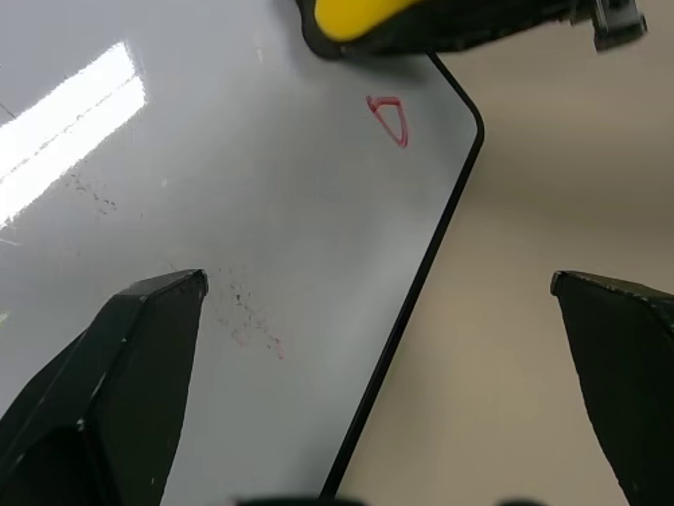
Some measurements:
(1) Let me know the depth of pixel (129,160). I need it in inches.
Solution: About 5.7 in from the camera.
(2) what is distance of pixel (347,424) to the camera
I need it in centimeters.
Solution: Looks like 18.3 cm.
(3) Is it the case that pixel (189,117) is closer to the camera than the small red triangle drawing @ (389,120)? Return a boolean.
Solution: true
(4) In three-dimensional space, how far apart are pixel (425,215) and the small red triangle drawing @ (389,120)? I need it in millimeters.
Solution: Approximately 41 mm.
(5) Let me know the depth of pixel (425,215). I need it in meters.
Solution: The camera is 0.217 m from pixel (425,215).
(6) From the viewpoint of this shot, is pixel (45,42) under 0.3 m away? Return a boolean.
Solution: true
